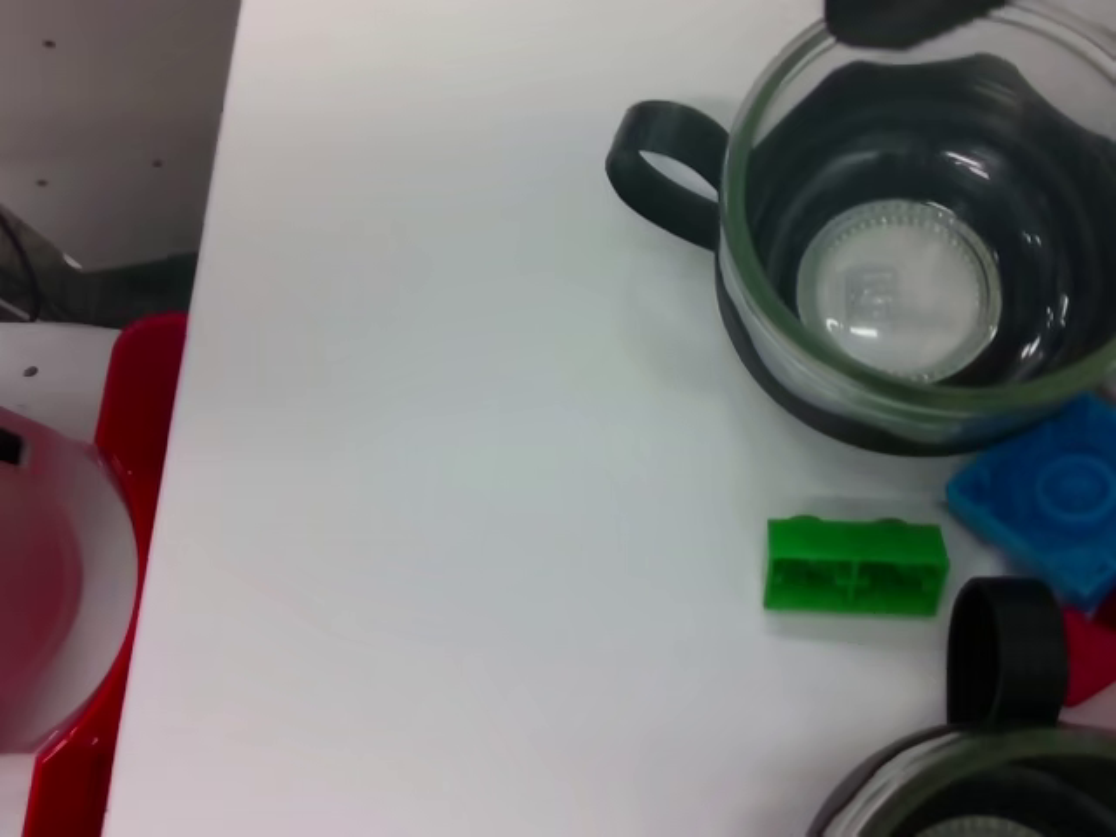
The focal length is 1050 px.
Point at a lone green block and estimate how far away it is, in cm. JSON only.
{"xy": [855, 565], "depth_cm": 19.5}
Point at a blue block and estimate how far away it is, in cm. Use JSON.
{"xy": [1055, 506], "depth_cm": 19.6}
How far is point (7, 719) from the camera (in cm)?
59.2
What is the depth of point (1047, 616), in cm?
16.8
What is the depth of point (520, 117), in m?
0.24
